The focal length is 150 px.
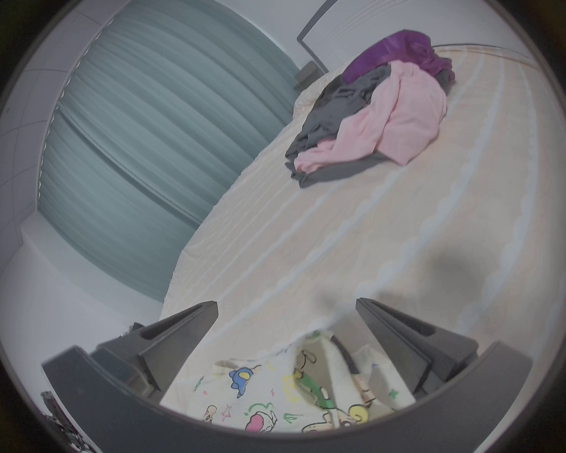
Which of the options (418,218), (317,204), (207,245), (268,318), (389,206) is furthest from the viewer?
(207,245)

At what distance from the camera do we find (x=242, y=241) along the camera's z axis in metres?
0.376

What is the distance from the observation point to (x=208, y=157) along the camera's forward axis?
118.6 centimetres

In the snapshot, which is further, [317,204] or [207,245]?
[207,245]

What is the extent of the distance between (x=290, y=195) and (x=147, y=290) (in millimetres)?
2533

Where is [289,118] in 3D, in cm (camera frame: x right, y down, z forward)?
(7.0, -103.1, 126.4)

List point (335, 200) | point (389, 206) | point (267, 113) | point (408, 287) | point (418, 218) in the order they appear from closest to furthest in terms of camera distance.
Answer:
point (408, 287)
point (418, 218)
point (389, 206)
point (335, 200)
point (267, 113)

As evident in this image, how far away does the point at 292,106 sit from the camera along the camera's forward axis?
4.022ft

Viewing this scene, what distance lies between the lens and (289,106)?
48.03 inches

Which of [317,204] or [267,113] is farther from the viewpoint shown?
[267,113]

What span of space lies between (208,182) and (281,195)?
1196 mm

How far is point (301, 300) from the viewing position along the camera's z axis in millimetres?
169

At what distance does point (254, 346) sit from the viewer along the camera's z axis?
0.171m

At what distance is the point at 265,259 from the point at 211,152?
1290mm

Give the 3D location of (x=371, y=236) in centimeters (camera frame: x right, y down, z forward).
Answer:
(9.6, 1.0, 15.0)

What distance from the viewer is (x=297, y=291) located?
0.590 feet

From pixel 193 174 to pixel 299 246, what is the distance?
1.386 meters

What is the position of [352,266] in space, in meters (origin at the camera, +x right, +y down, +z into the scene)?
(0.073, 0.041, 0.149)

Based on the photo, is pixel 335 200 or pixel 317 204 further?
pixel 317 204

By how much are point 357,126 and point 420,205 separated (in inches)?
5.98

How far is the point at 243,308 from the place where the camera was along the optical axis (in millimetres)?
233

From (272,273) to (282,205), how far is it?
0.156m

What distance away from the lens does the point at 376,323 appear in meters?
0.062
